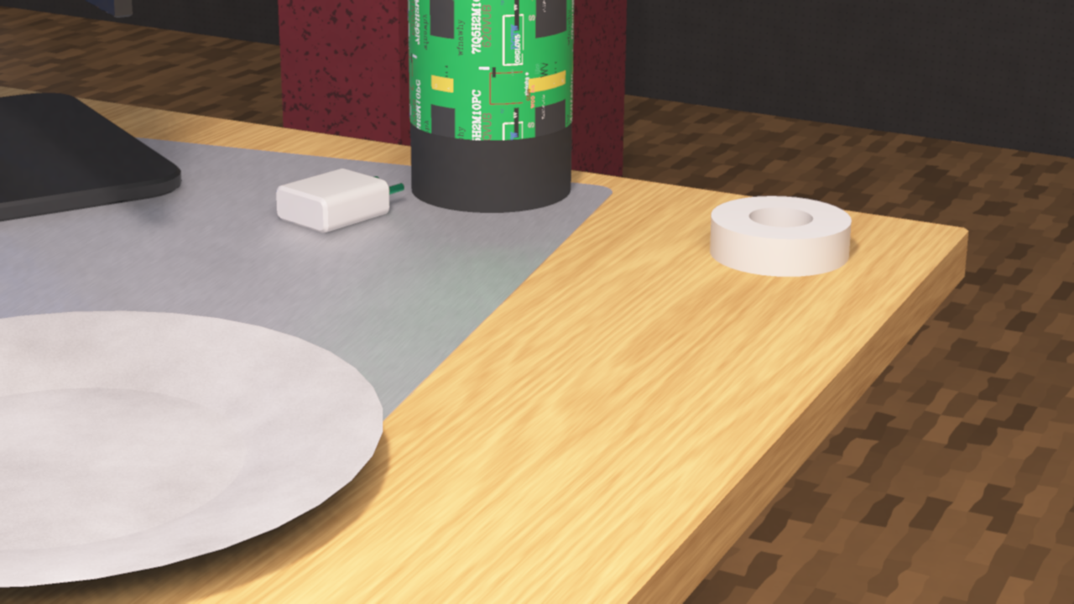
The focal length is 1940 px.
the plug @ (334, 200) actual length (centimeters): 5.8
